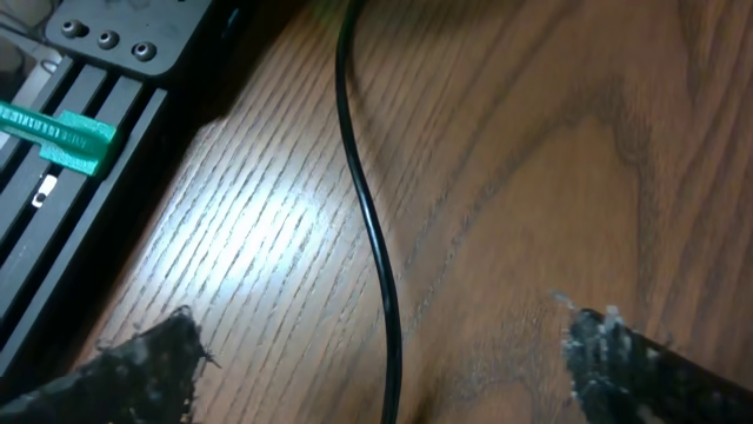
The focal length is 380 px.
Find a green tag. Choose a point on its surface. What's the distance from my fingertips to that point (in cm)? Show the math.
Where the fingertips would meet: at (372, 350), depth ≈ 9.5 cm
Green tag: at (71, 136), depth ≈ 14.8 cm
Forward = object depth − fingertip depth = 14.8 − 9.5 = 5.3 cm
Right of the fingertips ≈ -11.8 cm
Down from the fingertips ≈ -6.4 cm
Distance = √(forward² + right² + down²) = √(5.3² + (-11.8)² + (-6.4)²) = 14.4 cm
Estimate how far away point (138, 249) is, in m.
0.17
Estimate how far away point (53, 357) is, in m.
0.15
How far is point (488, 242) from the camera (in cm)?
15.1
